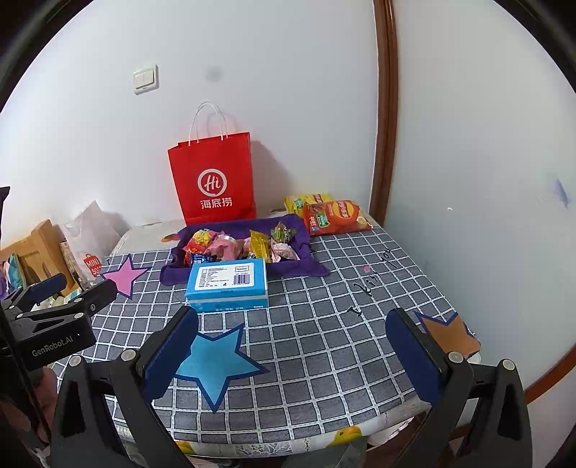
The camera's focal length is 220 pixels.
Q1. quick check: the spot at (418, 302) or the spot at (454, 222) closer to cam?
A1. The spot at (418, 302).

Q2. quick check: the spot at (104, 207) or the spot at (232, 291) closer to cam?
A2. The spot at (232, 291).

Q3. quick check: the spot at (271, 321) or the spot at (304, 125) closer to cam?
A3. The spot at (271, 321).

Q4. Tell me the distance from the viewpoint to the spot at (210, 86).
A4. 51 cm.

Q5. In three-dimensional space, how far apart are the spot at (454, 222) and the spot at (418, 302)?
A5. 26 cm.

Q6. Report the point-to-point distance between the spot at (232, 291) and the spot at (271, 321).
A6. 9 cm.

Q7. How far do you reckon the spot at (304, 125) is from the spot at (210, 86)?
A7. 33 cm.

